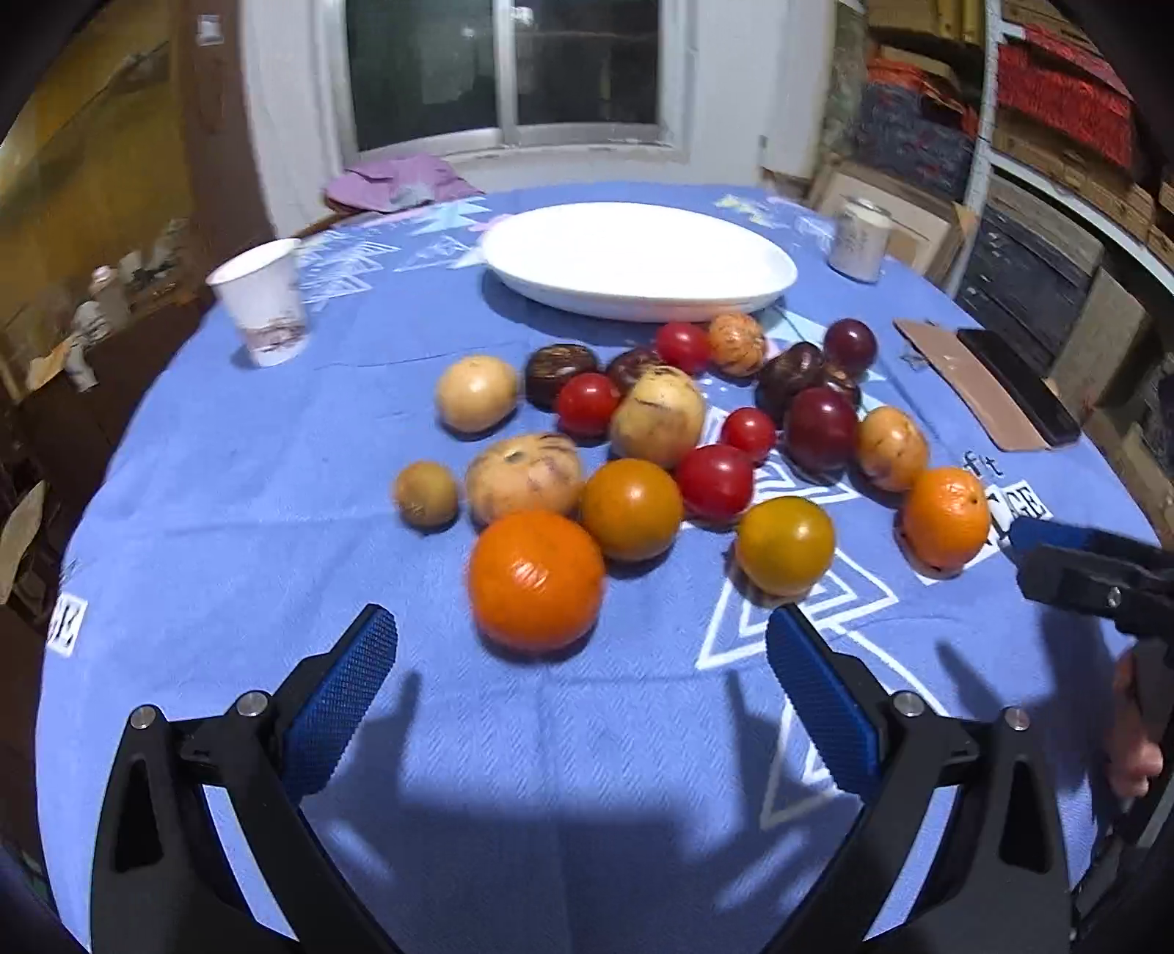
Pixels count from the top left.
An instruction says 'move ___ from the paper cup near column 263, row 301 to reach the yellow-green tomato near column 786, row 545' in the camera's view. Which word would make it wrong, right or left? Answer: left
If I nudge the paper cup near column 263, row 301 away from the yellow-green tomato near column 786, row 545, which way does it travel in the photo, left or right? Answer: left
